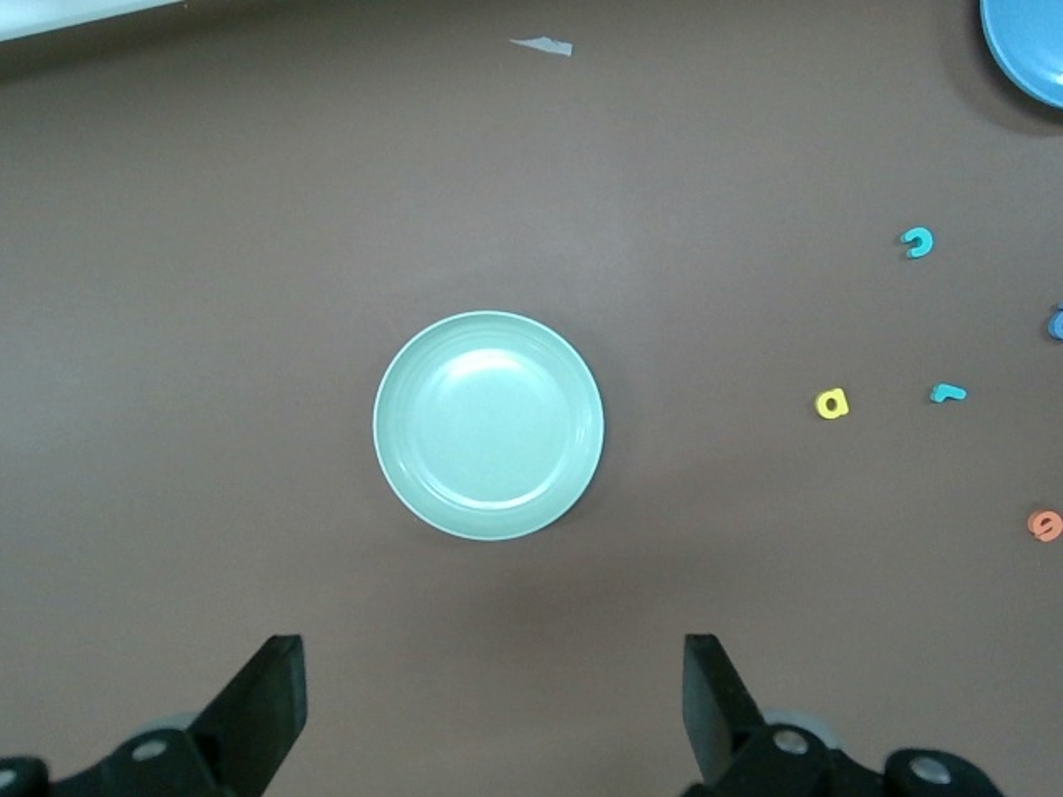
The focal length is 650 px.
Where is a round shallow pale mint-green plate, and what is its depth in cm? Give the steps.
Pixel: (489, 422)
Edge pixels: (374, 425), (603, 425)
Size in pixels = 603 - 374 = 229 px
Real size ≈ 19.6 cm
Depth = focal length * real size / size in pixels = 650 * 19.6 / 229 = 55.6 cm
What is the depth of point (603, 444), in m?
0.573
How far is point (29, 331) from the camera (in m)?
0.581
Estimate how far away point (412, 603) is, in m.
0.587
